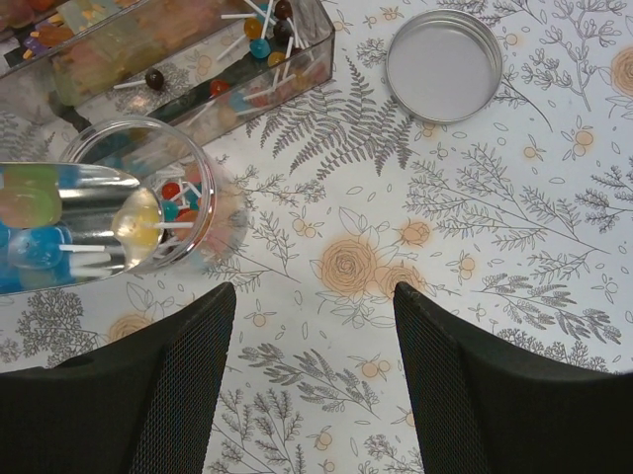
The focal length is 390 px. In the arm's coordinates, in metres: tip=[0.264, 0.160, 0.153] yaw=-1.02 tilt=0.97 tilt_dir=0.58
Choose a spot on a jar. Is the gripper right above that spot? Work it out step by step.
Jar: pixel (185, 165)
Going straight down, the gripper lands at: (323, 285)
Offset right in the image ≈ -0.103 m
Offset up in the image ≈ 0.089 m
Image right, in the arm's axes = (cos(yaw), sin(yaw)) = (cos(-1.02), sin(-1.02)) = (0.523, -0.852)
Image up, in the arm's axes = (-sin(yaw), cos(yaw)) = (0.852, 0.523)
Move = offset right · image right + offset up · image up = -0.103 · (0.523, -0.852) + 0.089 · (0.852, 0.523) = (0.022, 0.134) m
New position = tip + move = (0.264, 0.160) + (0.022, 0.134) = (0.286, 0.294) m
Distance to move = √(0.022² + 0.134²) = 0.136 m
Lined up (within 0.02 m)? 0.136 ≥ 0.02, so no
